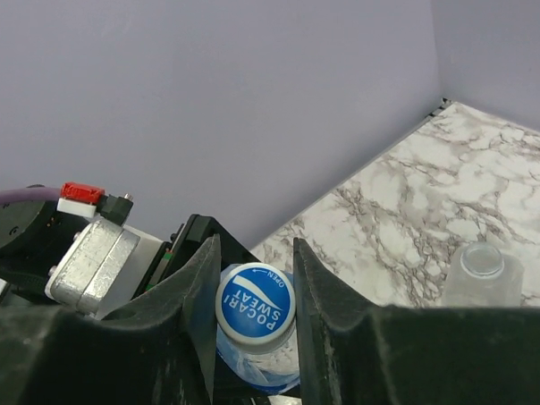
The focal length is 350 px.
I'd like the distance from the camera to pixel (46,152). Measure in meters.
0.552 m

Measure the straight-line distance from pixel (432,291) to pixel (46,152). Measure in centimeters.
66.6 cm

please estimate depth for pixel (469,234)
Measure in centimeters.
61.4 cm

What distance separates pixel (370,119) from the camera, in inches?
31.6 in

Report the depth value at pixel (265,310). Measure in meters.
0.119 m

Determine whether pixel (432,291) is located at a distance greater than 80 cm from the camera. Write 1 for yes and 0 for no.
0

